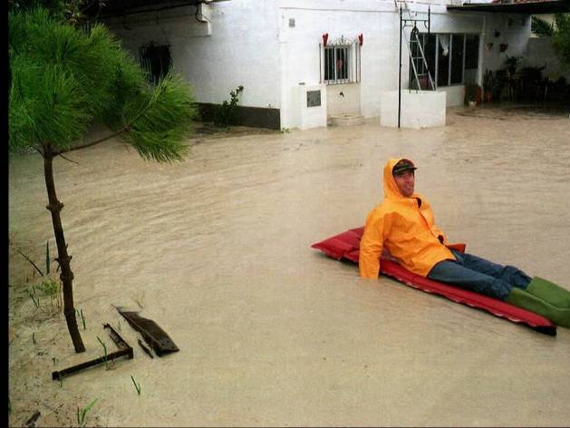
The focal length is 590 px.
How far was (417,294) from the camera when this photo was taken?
423 cm

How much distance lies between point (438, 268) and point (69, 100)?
8.67ft

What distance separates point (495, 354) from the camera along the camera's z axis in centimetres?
333

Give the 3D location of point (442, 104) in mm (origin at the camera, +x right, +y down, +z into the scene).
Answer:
(3585, -2486, 13323)

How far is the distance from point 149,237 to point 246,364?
2.90 m

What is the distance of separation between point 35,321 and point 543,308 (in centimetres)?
340

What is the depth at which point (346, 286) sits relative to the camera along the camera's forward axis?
14.8ft

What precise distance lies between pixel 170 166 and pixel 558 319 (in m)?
6.99

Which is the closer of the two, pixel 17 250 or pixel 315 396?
pixel 315 396

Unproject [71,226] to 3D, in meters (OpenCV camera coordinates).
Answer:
(-2.28, 0.13, 6.51)

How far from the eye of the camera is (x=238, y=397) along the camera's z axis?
303 cm

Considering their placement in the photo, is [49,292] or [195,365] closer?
[195,365]

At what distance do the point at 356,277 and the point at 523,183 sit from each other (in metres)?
4.12

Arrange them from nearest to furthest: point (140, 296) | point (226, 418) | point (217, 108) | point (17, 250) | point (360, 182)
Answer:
point (226, 418) → point (140, 296) → point (17, 250) → point (360, 182) → point (217, 108)

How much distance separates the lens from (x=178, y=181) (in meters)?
8.53

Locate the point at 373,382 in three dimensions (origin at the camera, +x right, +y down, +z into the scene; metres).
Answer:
(0.46, 0.88, 3.08)

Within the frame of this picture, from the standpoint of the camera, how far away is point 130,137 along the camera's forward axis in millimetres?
3370

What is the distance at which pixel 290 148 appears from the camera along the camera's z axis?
11.0 m

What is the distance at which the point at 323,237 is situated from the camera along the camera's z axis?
229 inches

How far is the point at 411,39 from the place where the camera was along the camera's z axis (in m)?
15.5

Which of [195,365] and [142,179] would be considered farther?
[142,179]

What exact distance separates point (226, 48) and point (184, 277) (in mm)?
9981

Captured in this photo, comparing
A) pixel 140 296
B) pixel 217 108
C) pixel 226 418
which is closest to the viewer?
pixel 226 418
